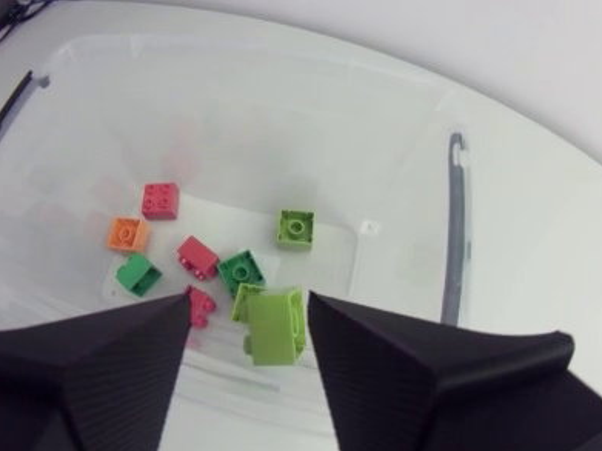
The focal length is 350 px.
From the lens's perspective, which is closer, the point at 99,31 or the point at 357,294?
the point at 357,294

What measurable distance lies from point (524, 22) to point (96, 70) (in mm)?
469

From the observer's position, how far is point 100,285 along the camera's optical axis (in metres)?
0.300

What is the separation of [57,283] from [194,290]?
12.0 cm

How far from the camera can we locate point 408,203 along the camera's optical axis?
0.239 m

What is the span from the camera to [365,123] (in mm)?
215

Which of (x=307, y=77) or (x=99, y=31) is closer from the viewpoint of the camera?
(x=307, y=77)

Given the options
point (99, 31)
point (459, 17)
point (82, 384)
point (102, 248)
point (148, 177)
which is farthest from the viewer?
point (99, 31)

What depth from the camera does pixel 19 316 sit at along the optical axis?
12.0 centimetres

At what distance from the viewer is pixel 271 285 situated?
0.311m

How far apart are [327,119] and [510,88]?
14.60 inches

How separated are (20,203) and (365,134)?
24.5 centimetres

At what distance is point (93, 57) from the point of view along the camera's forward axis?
19.9 centimetres

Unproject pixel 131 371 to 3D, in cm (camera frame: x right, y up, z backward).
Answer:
(-3.9, -3.5, -7.0)

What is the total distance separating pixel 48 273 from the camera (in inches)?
8.90

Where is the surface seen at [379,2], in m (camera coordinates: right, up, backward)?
(0.113, 0.289, -0.386)

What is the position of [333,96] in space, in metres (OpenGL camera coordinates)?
(0.021, 0.078, -0.202)

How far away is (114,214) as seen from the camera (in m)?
0.304

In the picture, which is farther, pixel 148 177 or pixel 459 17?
pixel 459 17

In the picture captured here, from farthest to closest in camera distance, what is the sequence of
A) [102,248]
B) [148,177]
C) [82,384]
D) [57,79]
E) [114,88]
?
[148,177] > [102,248] > [114,88] > [57,79] > [82,384]

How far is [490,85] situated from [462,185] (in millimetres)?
366

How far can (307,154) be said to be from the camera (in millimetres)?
252
